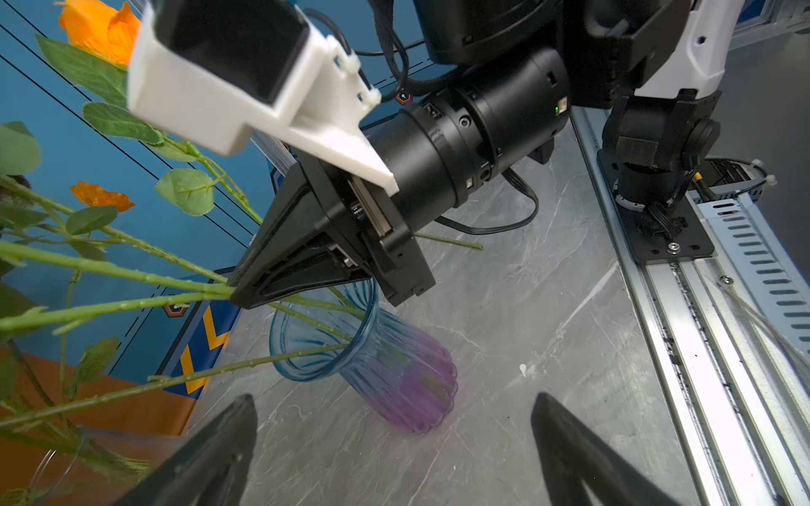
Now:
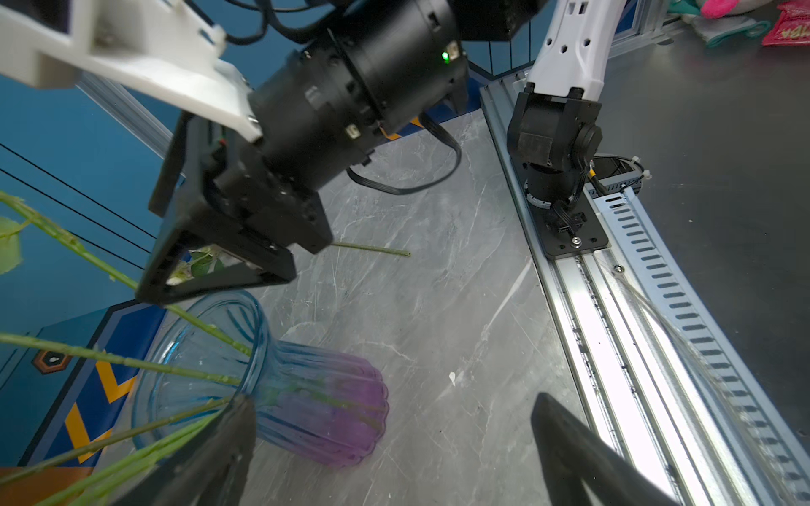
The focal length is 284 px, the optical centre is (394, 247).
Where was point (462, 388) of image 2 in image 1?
[533, 381]
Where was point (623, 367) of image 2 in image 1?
[724, 385]
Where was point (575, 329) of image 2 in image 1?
[666, 338]
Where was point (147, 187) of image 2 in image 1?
[246, 172]
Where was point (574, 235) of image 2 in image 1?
[672, 240]
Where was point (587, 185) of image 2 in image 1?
[690, 190]
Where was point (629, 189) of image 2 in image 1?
[745, 195]
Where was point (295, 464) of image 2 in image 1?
[366, 425]
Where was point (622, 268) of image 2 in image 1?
[730, 280]
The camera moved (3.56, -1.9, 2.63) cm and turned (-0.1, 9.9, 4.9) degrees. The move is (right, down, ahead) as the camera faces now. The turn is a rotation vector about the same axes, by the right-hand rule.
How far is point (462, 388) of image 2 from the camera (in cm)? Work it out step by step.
Same point in image 1: (533, 381)
Lens distortion: small, but non-square pixels can throw off triangulation
Depth ≈ 32.1 cm
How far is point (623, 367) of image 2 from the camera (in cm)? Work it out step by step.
Same point in image 1: (724, 385)
Lens distortion: small, but non-square pixels can throw off triangulation
Depth ≈ 28.8 cm
